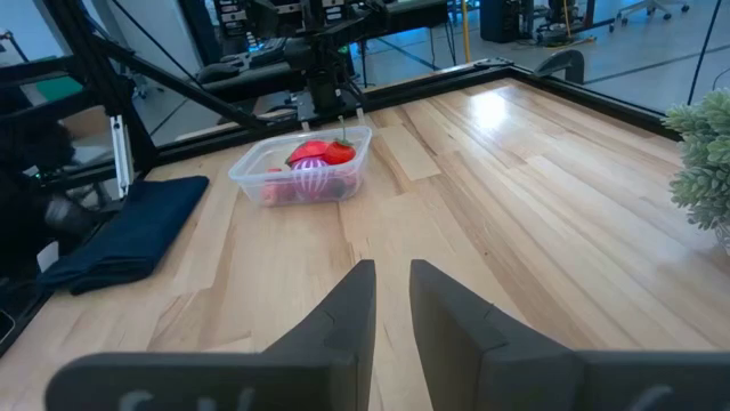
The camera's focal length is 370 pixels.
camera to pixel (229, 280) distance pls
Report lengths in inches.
14.5 inches, roughly.
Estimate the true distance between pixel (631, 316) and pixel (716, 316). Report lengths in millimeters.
It's about 47 millimeters.
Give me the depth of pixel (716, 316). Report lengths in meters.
Looks like 0.234 meters.
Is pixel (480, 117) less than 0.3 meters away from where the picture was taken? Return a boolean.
False
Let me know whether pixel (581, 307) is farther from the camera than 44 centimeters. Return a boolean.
False
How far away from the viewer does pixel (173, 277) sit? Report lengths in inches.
Pixel (173, 277) sits about 15.4 inches away.
